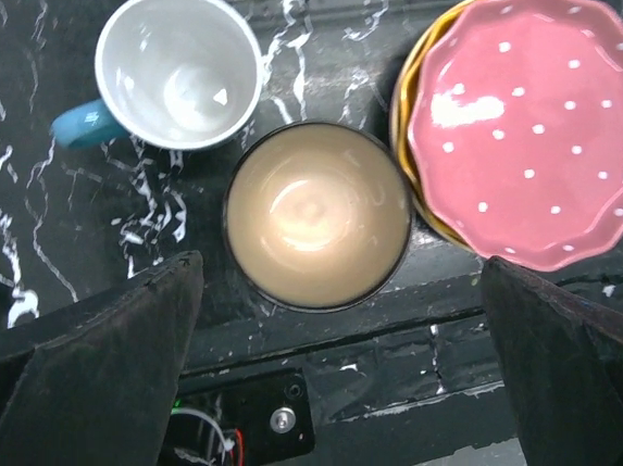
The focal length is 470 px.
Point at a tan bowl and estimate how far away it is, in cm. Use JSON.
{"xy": [315, 208], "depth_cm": 35.3}
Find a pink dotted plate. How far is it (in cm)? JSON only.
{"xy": [539, 126], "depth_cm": 33.9}
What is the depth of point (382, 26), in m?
0.360
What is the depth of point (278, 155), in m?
0.304
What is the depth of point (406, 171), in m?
0.319
